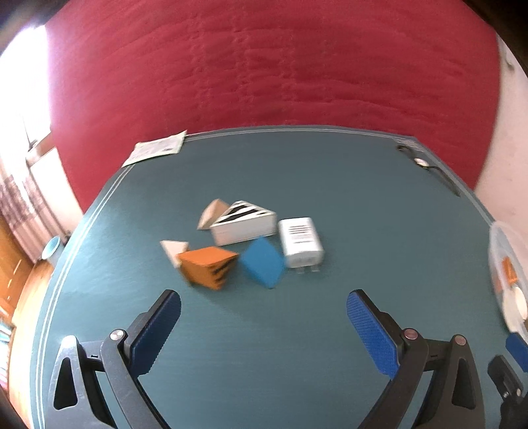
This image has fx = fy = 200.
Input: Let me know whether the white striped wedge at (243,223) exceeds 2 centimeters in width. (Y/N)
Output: Y.
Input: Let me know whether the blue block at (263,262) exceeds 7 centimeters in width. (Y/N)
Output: N.
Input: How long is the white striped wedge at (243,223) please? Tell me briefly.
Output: It's 6.2 centimeters long.
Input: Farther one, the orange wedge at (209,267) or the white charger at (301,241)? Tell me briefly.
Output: The white charger is further.
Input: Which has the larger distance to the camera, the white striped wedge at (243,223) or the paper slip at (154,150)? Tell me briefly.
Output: The paper slip is farther.
